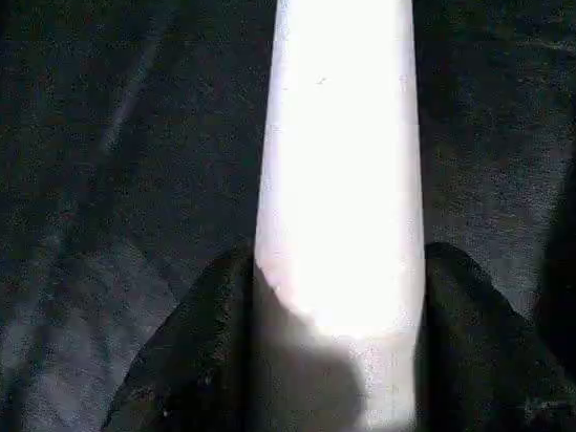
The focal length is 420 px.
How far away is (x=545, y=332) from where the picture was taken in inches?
5.36

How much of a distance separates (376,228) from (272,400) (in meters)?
0.04

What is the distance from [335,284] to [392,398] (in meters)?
0.02

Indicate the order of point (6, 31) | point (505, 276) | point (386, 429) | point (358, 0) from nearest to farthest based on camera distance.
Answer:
point (386, 429) → point (358, 0) → point (505, 276) → point (6, 31)

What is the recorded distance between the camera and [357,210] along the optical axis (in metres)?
0.08

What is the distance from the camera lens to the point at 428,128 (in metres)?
0.16

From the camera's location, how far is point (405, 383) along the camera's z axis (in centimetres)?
7.5

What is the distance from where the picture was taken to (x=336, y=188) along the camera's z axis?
84 mm

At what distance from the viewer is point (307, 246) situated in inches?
3.20

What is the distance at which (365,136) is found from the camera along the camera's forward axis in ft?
0.29

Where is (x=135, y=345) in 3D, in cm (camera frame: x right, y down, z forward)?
(-5.7, 4.9, 15.5)

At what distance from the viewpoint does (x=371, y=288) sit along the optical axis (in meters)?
0.08

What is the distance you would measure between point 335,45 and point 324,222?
0.139 ft

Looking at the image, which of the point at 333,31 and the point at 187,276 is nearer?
the point at 333,31

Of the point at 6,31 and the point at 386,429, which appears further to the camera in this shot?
the point at 6,31

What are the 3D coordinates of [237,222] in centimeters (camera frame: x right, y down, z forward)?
(-2.0, 0.3, 16.1)

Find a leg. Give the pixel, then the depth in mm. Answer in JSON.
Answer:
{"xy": [340, 182], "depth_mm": 84}

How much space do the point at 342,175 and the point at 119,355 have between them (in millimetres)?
119
